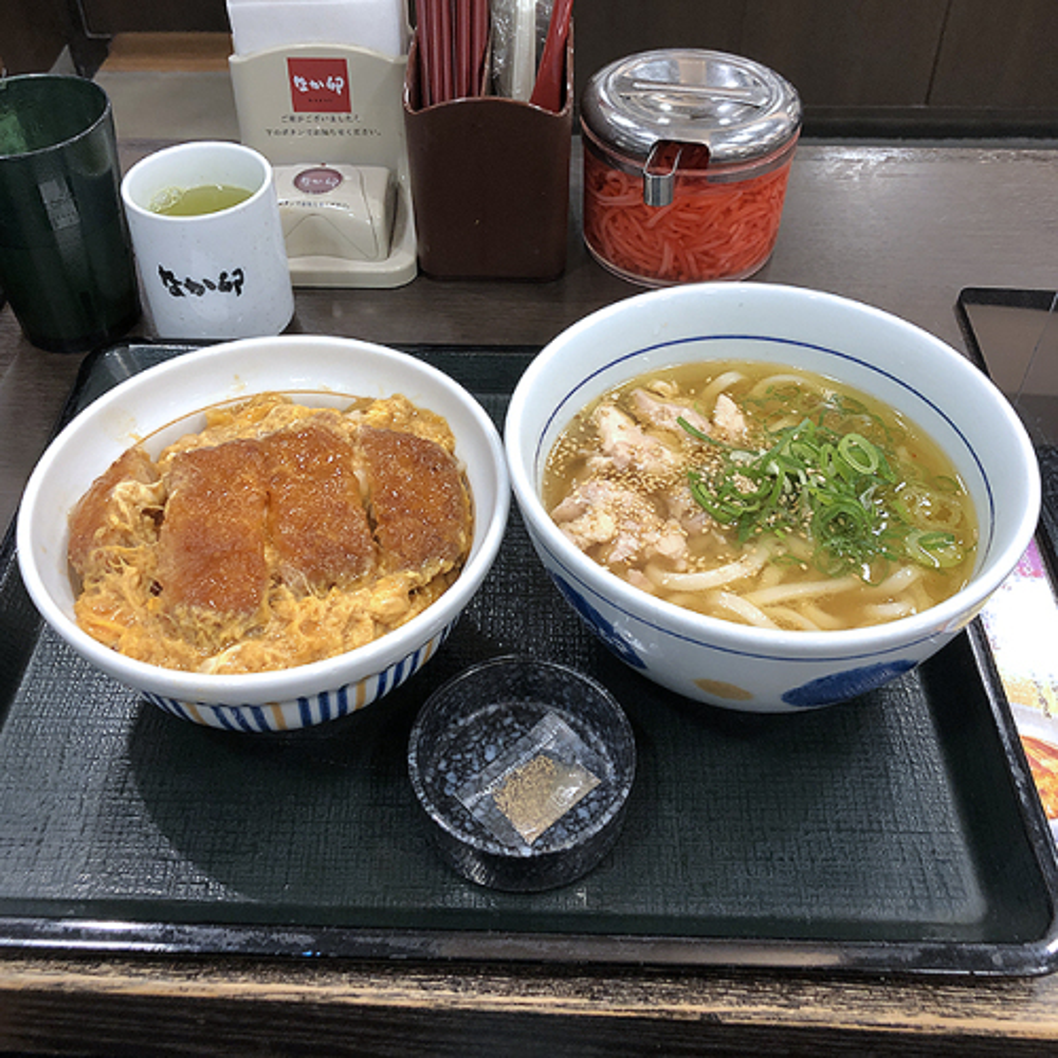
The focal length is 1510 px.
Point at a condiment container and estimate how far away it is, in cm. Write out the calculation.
Location: (521, 773)
Opposite edges: (500, 659), (544, 887)
Size in the image = √((544 − 500)² + (887 − 659)²) = 232 px
Actual size ≈ 7.9 cm
Depth = focal length × actual size / size in the image = 1510 × 7.9 / 232 = 51.4 cm
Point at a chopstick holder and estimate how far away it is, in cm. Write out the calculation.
Location: (489, 180)
Opposite edges: (417, 32), (511, 278)
Size in the image = √((511 − 417)² + (278 − 32)²) = 263 px
Actual size ≈ 11.9 cm
Depth = focal length × actual size / size in the image = 1510 × 11.9 / 263 = 68.3 cm
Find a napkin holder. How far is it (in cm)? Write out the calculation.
Location: (333, 140)
Opposite edges: (297, 45), (375, 286)
Size in the image = √((375 − 297)² + (286 − 45)²) = 253 px
Actual size ≈ 12.1 cm
Depth = focal length × actual size / size in the image = 1510 × 12.1 / 253 = 72.2 cm
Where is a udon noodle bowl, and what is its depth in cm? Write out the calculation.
Location: (762, 498)
Opposite edges: (551, 455), (974, 540)
Size in the image = √((974 − 551)² + (540 − 455)²) = 431 px
Actual size ≈ 15.3 cm
Depth = focal length × actual size / size in the image = 1510 × 15.3 / 431 = 53.6 cm
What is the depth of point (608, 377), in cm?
57.0
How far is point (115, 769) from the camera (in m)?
0.52
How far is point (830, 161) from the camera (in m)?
0.81
